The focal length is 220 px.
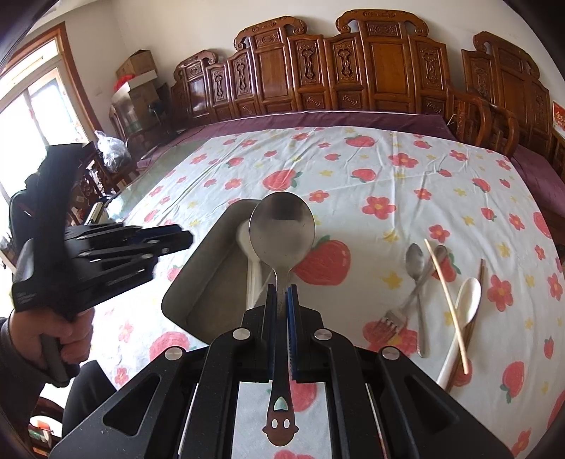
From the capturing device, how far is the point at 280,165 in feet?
1.61

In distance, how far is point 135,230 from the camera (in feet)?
0.57

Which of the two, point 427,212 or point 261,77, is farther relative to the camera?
point 261,77

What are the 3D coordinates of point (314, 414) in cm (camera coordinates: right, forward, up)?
(3.3, 16.3, -17.5)

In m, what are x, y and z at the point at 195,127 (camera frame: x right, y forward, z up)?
(-0.720, 1.566, 0.934)

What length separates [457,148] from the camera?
40.5 cm

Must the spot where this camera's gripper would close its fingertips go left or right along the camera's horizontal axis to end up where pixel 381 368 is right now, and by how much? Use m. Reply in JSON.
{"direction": "right", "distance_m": 0.034}

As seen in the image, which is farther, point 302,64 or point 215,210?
point 302,64

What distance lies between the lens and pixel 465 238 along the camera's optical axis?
24.4 cm

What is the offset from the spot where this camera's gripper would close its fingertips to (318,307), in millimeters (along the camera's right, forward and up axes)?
(43, 117, -45)

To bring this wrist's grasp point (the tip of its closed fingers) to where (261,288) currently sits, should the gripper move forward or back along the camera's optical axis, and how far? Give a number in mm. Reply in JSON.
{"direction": "forward", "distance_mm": 144}

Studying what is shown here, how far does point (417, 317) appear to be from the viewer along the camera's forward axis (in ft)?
0.66

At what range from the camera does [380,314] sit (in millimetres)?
219

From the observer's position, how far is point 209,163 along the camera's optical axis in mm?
611

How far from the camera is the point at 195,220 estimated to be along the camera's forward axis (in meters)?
0.42

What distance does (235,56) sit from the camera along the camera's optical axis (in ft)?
3.57

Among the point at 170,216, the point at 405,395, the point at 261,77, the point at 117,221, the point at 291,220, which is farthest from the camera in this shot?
the point at 261,77

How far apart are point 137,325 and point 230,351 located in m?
0.32

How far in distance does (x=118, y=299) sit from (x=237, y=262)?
263 millimetres

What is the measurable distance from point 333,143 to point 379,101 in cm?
76.0

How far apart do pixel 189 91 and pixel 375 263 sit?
1926mm

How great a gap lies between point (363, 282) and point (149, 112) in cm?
200.1

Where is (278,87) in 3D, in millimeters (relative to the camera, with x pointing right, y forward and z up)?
(-15, 1131, 945)

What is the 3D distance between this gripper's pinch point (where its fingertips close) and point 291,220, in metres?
0.05

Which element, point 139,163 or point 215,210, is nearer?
point 215,210

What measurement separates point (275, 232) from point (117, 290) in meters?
0.11

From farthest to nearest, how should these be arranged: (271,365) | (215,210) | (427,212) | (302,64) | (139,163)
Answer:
(139,163) > (302,64) > (215,210) > (427,212) > (271,365)
